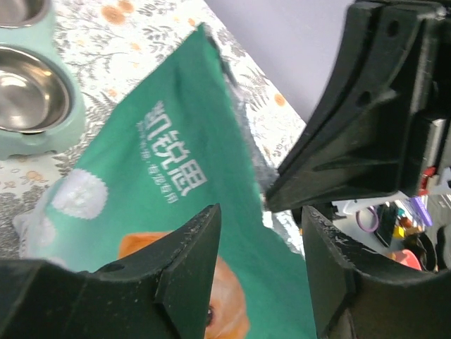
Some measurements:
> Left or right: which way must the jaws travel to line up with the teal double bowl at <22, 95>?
left
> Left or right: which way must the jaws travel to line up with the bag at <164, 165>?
left
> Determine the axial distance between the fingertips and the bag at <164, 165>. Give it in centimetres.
5.0 centimetres
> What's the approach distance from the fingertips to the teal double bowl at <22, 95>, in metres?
0.259 metres
